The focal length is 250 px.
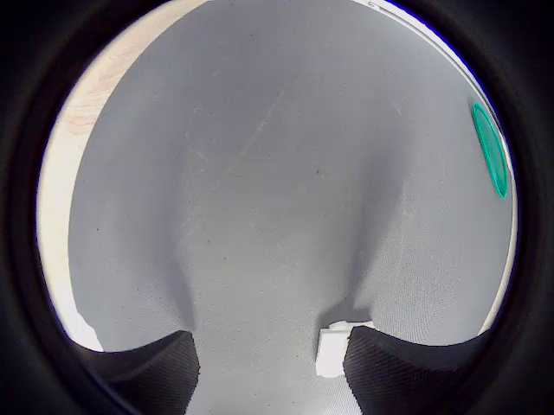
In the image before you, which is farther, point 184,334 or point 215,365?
point 215,365

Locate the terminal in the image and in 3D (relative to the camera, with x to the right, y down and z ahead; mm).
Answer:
(331, 349), at (21, 55, 82)

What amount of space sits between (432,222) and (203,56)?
0.450 feet

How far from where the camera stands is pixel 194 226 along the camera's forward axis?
90mm

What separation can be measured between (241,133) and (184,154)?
0.025 meters

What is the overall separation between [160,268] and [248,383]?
72 mm

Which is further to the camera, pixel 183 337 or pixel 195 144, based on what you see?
pixel 195 144

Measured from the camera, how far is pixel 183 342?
6.7cm

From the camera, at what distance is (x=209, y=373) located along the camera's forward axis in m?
0.090

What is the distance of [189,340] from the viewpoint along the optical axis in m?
0.071

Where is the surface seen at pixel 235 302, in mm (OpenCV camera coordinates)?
(-17, 34, 90)

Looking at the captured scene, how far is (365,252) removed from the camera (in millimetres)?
89

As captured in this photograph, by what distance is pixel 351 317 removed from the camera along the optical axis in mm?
90

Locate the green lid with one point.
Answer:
(490, 149)

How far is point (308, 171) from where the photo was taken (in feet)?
0.293

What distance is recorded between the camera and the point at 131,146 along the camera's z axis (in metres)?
0.089

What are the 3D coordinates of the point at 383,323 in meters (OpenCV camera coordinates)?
(0.047, 0.050, 0.090)

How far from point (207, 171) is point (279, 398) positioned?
0.396 ft
